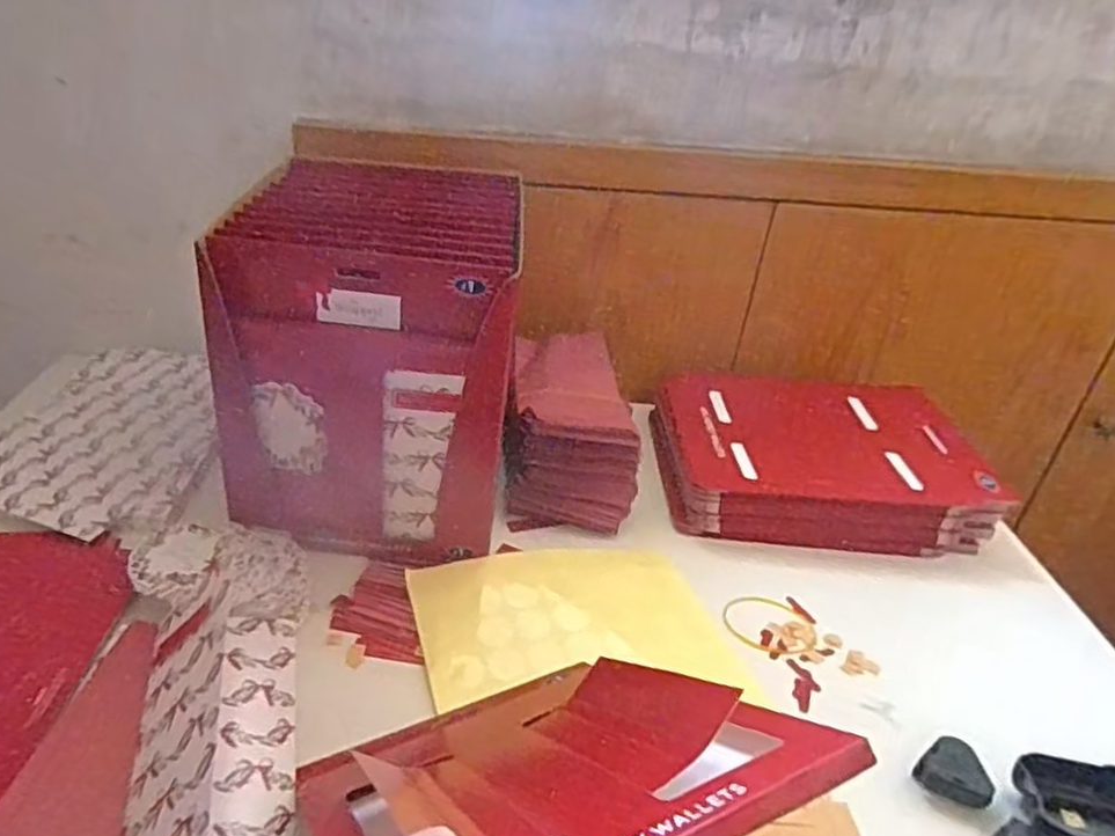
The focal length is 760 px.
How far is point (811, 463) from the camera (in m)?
0.68
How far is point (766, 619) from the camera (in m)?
0.55
